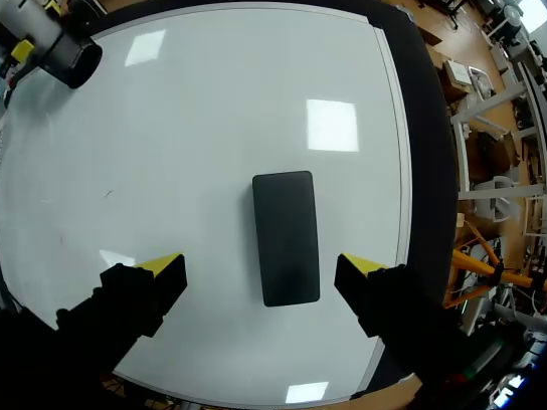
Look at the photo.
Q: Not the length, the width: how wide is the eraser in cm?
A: 4.5 cm.
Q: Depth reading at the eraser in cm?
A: 15.2 cm.
